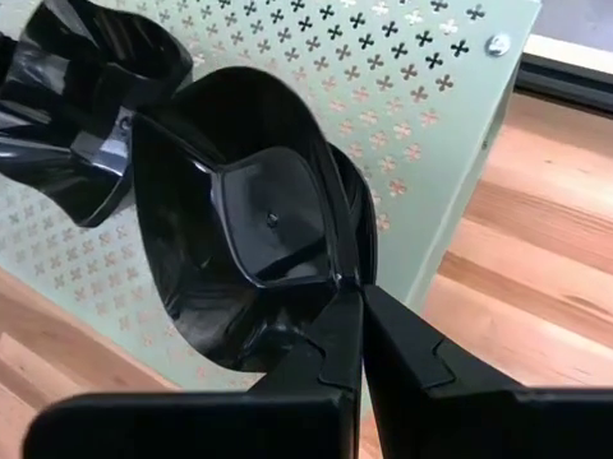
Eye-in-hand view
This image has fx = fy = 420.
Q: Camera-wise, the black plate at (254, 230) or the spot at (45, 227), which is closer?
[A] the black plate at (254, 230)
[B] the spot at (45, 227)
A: [A] the black plate at (254, 230)
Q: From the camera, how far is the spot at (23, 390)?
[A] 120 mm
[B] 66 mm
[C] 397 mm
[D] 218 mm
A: [C] 397 mm
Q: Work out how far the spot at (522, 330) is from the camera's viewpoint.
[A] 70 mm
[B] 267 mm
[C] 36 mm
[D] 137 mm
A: [B] 267 mm
